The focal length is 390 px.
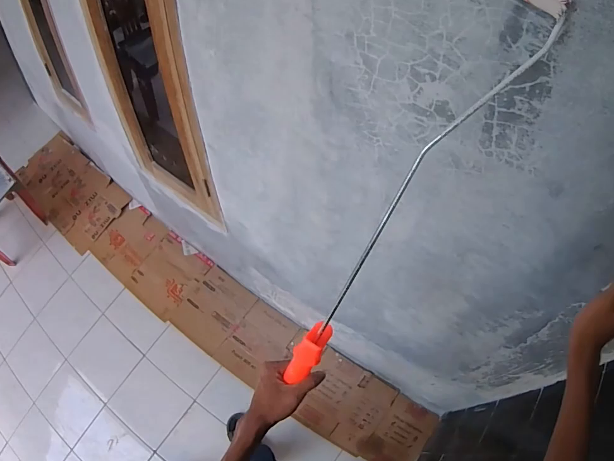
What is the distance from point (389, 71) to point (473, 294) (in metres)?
0.47

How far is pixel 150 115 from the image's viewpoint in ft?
7.12

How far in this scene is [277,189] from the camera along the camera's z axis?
2.837ft

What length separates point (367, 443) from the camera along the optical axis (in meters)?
1.39

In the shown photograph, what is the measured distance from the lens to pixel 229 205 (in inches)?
44.55

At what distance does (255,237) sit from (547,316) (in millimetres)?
835

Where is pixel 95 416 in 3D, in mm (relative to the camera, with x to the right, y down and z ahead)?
(-954, 817, 1389)

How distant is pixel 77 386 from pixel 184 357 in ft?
1.89

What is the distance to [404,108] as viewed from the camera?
484 mm

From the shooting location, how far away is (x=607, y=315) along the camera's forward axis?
0.998 feet

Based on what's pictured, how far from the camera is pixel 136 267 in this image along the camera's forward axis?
1766 millimetres

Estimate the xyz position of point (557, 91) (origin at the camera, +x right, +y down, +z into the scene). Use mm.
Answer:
(261, -147, 329)

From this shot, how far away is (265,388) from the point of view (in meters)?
0.49

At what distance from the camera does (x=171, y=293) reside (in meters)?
1.68

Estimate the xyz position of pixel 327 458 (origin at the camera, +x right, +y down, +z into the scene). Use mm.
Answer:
(59, 898, 1342)

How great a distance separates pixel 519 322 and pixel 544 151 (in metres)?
0.42

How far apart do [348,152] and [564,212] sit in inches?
13.83
